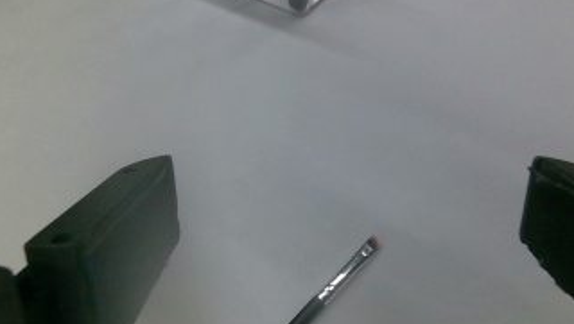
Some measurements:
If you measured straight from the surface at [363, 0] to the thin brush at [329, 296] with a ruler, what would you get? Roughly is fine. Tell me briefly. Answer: roughly 20 cm
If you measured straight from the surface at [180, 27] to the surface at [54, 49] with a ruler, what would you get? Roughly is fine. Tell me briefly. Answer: roughly 9 cm
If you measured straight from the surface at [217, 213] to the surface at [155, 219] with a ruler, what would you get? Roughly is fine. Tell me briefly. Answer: roughly 11 cm
